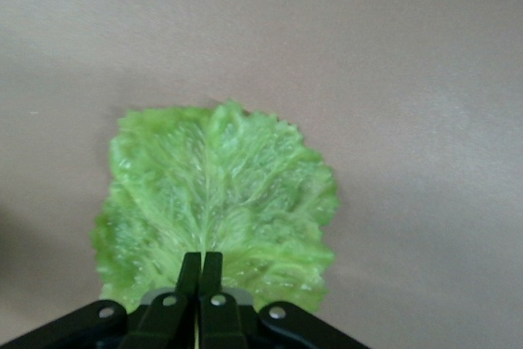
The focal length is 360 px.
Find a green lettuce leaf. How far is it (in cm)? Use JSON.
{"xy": [224, 179], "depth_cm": 16.3}
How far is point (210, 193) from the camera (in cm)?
16.1
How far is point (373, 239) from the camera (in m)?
0.183
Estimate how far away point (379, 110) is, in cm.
17.7
